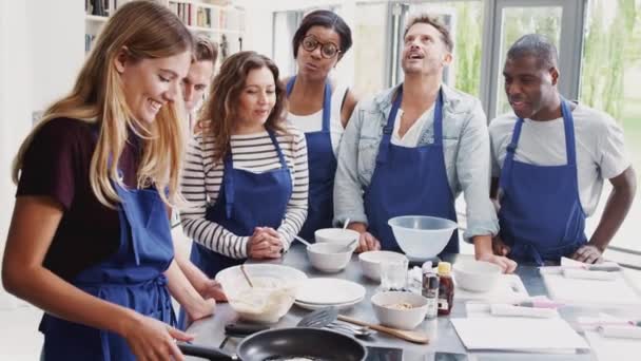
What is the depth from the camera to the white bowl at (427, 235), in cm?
204.7
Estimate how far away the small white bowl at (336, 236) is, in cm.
218.2
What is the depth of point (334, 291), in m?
1.77
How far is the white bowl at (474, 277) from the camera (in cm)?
183.7
